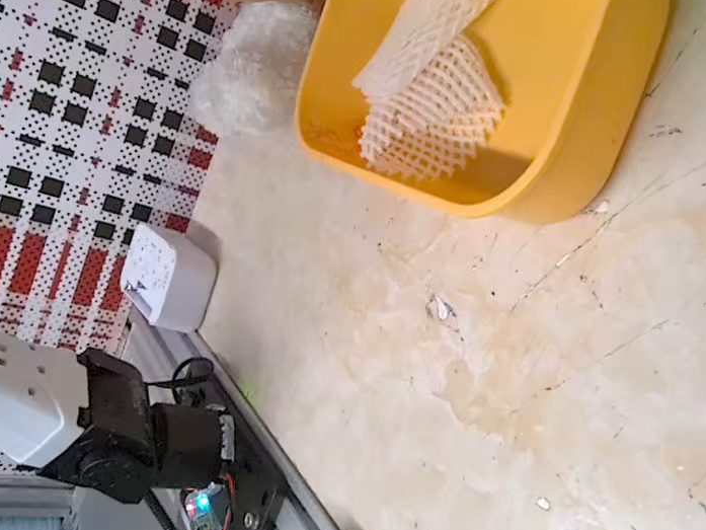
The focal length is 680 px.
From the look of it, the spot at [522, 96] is 0.402 meters from the camera.
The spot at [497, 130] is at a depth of 0.413 meters.
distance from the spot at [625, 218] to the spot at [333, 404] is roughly 0.240 meters
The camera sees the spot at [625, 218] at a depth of 0.337 meters.
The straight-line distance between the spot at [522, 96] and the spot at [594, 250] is 0.105 meters.
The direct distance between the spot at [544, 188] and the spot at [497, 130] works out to 0.110 meters.
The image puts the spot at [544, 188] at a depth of 0.312 meters.
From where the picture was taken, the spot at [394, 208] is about 0.480 meters away.
